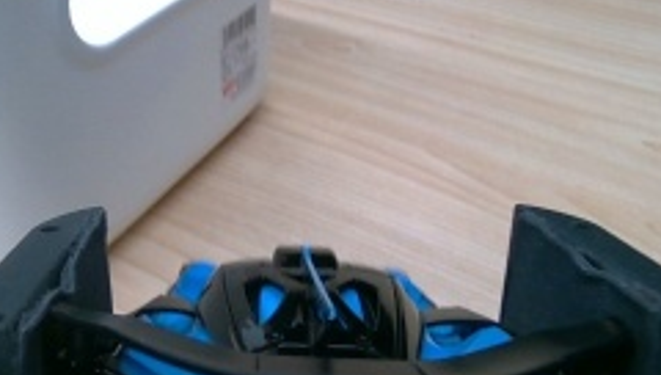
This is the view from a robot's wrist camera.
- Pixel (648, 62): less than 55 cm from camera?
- yep
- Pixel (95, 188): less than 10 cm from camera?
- nope
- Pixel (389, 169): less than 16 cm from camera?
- nope
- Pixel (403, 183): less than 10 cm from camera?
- nope
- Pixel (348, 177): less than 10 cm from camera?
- nope
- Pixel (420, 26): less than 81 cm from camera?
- yep
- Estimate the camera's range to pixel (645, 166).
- 28 cm
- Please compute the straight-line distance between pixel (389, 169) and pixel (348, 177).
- 2 cm
